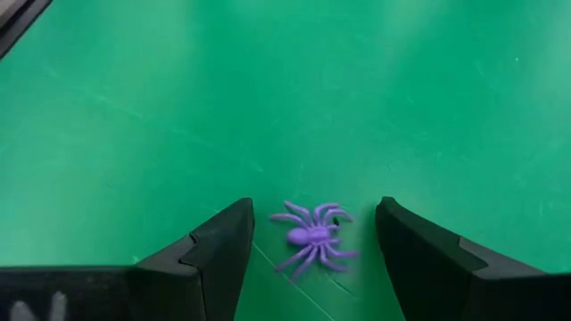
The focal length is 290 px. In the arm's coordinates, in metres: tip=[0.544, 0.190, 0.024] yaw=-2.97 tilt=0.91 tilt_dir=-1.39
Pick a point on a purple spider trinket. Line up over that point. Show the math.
Purple spider trinket: at (311, 240)
Going straight down, the gripper lands at: (316, 213)
Gap right in the picture ≈ -0.002 m
Gap up in the picture ≈ -0.011 m
Picture right, in the arm's axes = (cos(yaw), sin(yaw)) = (cos(-2.97), sin(-2.97)) = (-0.985, -0.171)
Picture up, in the arm's axes = (-sin(yaw), cos(yaw)) = (0.171, -0.985)
Move = gap right × picture right + gap up × picture up = -0.002 × (-0.985, -0.171) + (-0.011) × (0.171, -0.985) = (0.000, 0.011) m
Target = tip + move = (0.544, 0.190) + (0.000, 0.011) = (0.544, 0.201) m
Distance to move = √(0.000² + 0.011²) = 0.011 m
Lined up before moving (within 0.02 m)? 0.011 < 0.02, so yes
